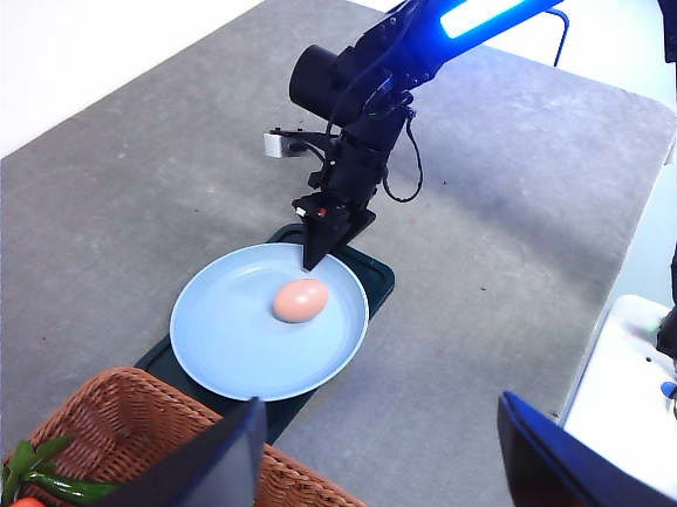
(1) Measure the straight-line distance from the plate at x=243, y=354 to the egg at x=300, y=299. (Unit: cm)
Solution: 8.2 centimeters.
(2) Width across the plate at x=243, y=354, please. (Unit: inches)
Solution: 7.9 inches.
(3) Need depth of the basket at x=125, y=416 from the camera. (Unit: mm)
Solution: 483 millimeters.
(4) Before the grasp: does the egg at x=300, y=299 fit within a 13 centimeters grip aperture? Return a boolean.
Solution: True
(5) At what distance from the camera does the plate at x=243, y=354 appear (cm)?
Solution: 55.3 centimeters.
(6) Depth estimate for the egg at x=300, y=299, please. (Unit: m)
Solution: 0.572 meters.
